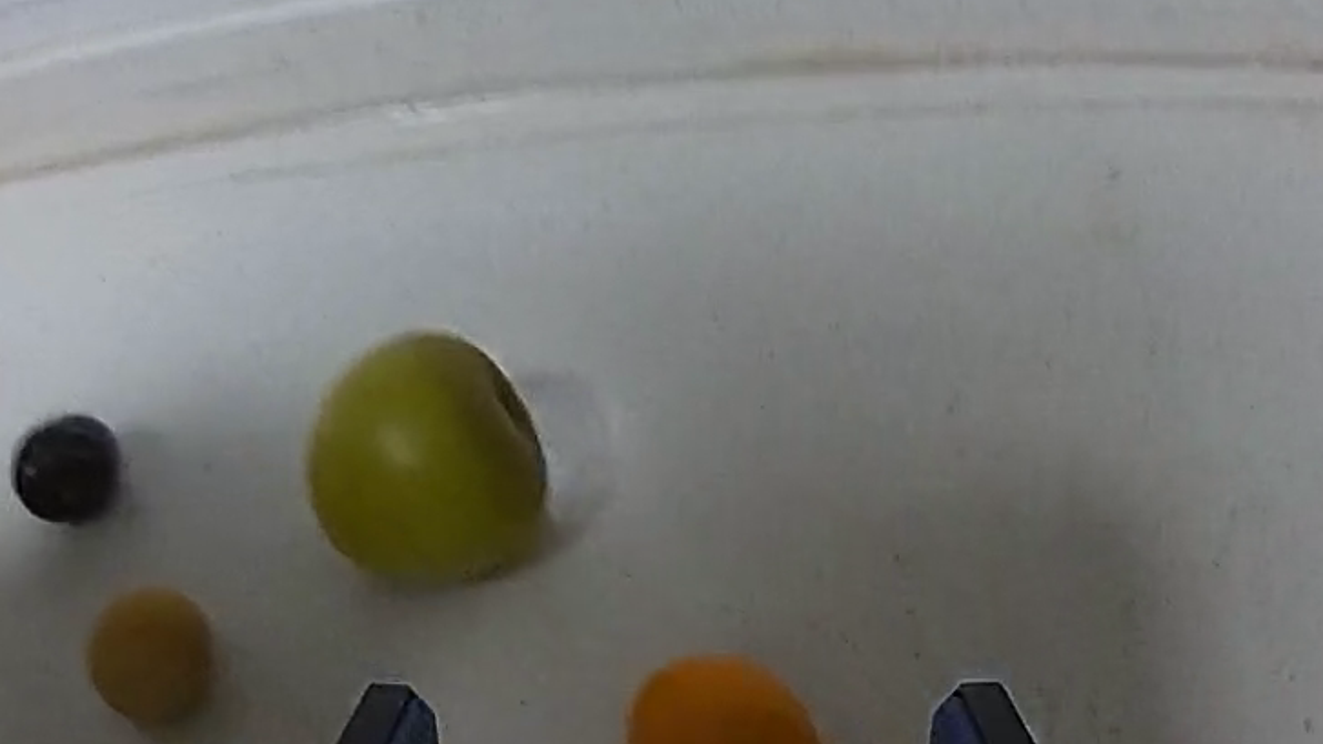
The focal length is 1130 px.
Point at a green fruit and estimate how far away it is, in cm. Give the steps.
Pixel: (428, 462)
Opposite edges: (427, 333), (427, 583)
Span in the image = 583 - 333 = 250 px
Physical span ≈ 4.8 cm
Depth = focal length * physical span / span in the image = 1130 * 4.8 / 250 = 21.7 cm
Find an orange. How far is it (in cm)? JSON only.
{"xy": [721, 743], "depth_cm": 17.4}
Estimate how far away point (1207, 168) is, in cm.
31.7
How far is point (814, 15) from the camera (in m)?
0.351
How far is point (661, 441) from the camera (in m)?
0.256
